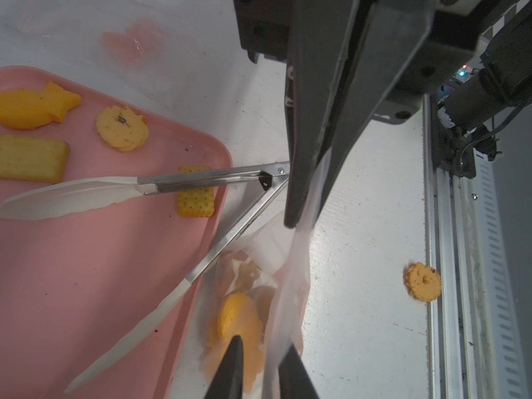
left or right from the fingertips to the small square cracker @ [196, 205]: Left.
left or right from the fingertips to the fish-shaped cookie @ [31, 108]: Left.
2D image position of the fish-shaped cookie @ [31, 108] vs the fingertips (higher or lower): Higher.
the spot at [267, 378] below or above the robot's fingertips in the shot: Below.
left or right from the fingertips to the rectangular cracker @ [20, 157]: Left.
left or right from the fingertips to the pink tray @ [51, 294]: Left.
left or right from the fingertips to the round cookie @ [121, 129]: Left.
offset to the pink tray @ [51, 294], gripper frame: 15.1 centimetres to the left, 3.8 centimetres down and 6.2 centimetres forward.
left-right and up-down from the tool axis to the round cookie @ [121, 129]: 12.2 centimetres to the left and 6.0 centimetres up.
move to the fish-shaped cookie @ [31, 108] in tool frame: 18.8 centimetres to the left, 7.7 centimetres up and 14.6 centimetres forward.
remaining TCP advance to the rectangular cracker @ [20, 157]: 12.1 centimetres.
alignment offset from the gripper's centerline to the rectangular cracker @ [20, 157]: 19.0 centimetres to the left and 4.4 centimetres up.
